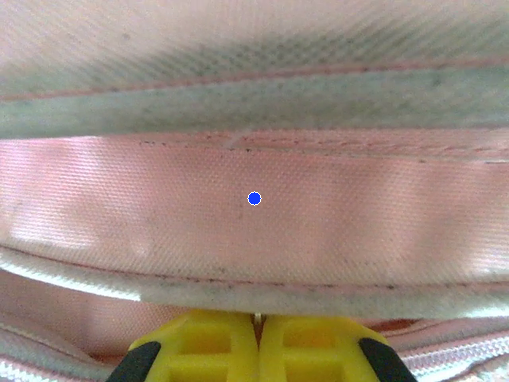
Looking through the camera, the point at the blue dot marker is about 0.069 meters away.
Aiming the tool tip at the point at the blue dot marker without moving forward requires 0.002 meters to the left and 0.040 meters up.
